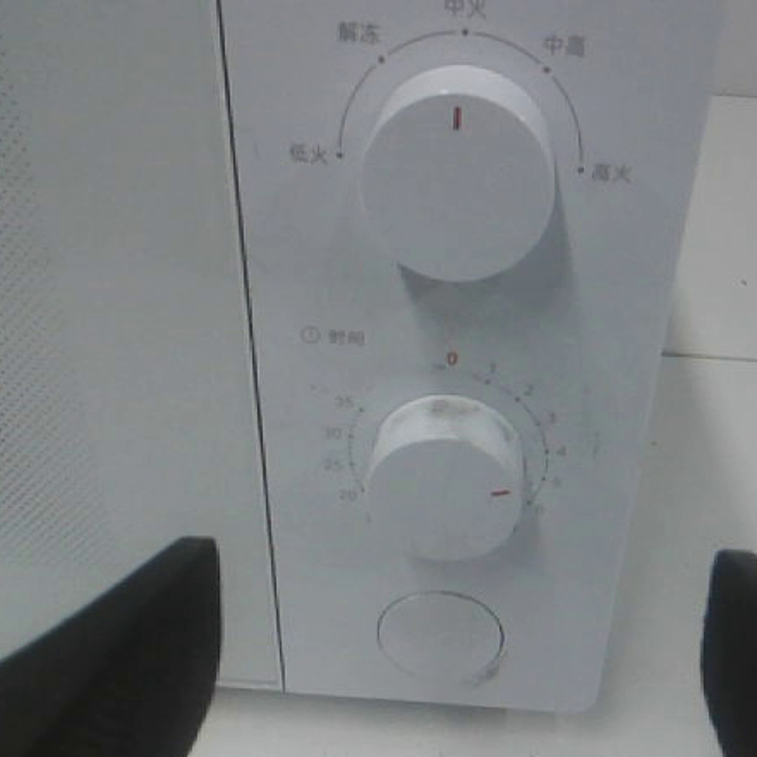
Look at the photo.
Q: What horizontal-and-vertical displacement aligns the gripper with the round button seen at <440, 634>?
(1) left 1 cm, down 8 cm
(2) left 1 cm, up 8 cm
A: (1)
Q: Along the approach direction, how far is the timer knob seen at <442, 476> past the fingertips?
(1) 12 cm
(2) 7 cm
A: (2)
Q: What forward advance puts the fingertips level with the round button seen at <440, 634>?
(1) 19 cm
(2) 10 cm
A: (2)
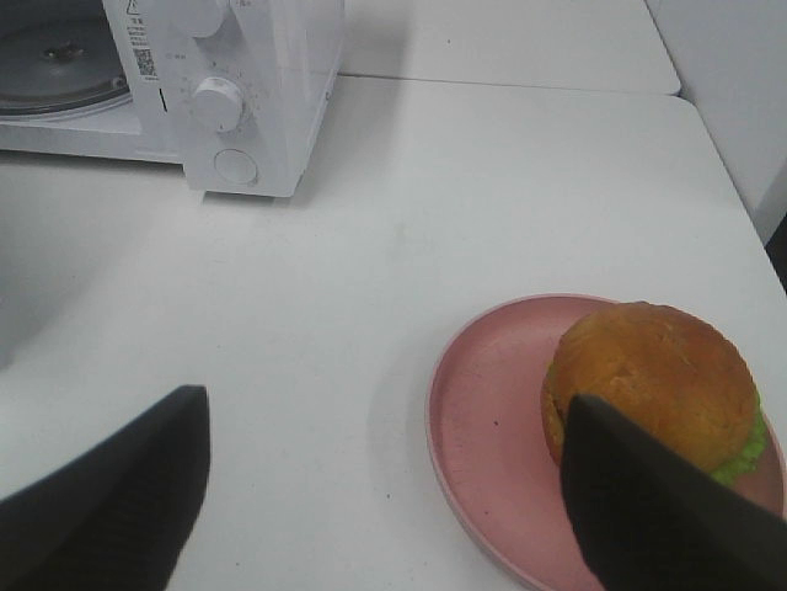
Q: Along the approach direction, how far is the pink plate seen at <486, 425> past the fingertips?
(1) 33 cm
(2) 16 cm
(3) 23 cm
(4) 47 cm
A: (3)
Q: What forward advance puts the fingertips level with the burger seen at <651, 385>?
(1) 9 cm
(2) 16 cm
A: (2)
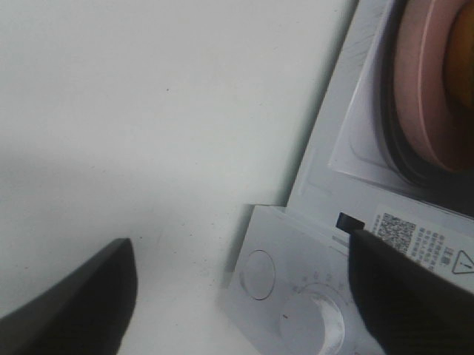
Q: Along the approach direction, how far is the plate seen at <418, 89> past the fingertips?
(1) 9 cm
(2) 27 cm
(3) 15 cm
(4) 46 cm
A: (3)
Q: What forward advance puts the fingertips level with the burger seen at <464, 59>?
(1) 30 cm
(2) 45 cm
(3) 21 cm
(4) 14 cm
A: (3)
